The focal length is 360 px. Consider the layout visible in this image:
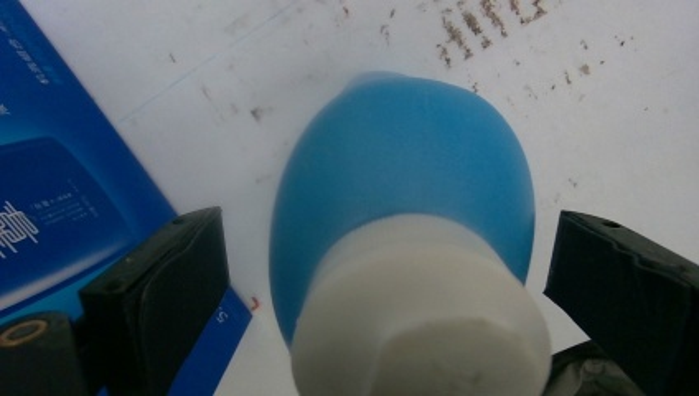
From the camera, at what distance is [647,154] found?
0.220 metres

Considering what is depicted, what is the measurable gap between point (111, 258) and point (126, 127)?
92mm

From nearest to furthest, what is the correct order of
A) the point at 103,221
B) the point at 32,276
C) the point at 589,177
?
1. the point at 32,276
2. the point at 103,221
3. the point at 589,177

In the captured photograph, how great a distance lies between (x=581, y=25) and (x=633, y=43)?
3.3cm

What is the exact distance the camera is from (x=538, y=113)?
215 millimetres

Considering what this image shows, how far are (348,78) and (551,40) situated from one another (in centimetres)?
11.7

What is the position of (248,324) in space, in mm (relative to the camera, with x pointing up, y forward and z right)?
(-90, 256, -73)

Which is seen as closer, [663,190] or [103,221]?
[103,221]

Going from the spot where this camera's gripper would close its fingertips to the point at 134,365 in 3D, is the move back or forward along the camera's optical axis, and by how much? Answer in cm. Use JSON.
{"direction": "back", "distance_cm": 5.3}

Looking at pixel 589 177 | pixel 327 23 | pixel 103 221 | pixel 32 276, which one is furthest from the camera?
pixel 589 177

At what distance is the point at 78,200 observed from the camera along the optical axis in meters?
0.176

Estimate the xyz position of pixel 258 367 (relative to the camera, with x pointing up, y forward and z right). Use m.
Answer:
(-0.132, 0.280, -0.072)

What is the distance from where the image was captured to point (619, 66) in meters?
0.205

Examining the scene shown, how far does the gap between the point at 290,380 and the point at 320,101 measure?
0.214 meters

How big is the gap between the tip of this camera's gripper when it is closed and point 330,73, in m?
0.129

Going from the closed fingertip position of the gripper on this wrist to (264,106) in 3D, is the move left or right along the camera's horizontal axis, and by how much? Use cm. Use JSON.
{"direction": "left", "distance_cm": 6.2}

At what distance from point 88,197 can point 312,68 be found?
0.139 meters

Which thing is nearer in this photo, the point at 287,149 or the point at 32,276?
the point at 32,276

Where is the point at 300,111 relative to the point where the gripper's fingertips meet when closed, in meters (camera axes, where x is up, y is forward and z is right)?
(0.061, 0.105, -0.039)

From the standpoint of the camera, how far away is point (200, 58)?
0.211 metres

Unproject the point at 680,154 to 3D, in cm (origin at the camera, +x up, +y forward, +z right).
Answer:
(2.7, 21.9, 20.4)

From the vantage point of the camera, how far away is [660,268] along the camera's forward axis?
0.066m

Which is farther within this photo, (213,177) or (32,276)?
(213,177)

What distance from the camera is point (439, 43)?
205 millimetres

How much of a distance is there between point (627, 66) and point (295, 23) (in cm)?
19.3

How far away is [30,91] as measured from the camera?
0.181 m

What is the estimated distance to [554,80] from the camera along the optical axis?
209 mm
